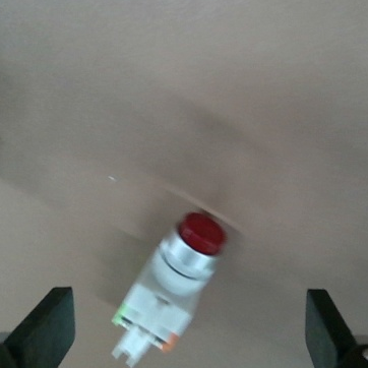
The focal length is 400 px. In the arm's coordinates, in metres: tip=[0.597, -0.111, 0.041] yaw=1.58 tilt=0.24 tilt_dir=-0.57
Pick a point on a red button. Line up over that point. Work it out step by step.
Red button: pixel (175, 280)
Where the gripper would land: (199, 279)
Error right in the image ≈ -0.011 m
Error up in the image ≈ -0.001 m
Image right, in the arm's axes = (cos(yaw), sin(yaw)) = (cos(1.58), sin(1.58)) = (-0.009, 1.000)
Image up, in the arm's axes = (-sin(yaw), cos(yaw)) = (-1.000, -0.009)
Move = error right × image right + error up × image up = -0.011 × (-0.009, 1.000) + (-0.001) × (-1.000, -0.009) = (0.001, -0.011) m
Goal = tip + move = (0.597, -0.111) + (0.001, -0.011) = (0.598, -0.122) m
Length of the move = √(0.001² + (-0.011)²) = 0.011 m
Lined up to begin with (within 0.02 m)? 0.011 < 0.02, so yes
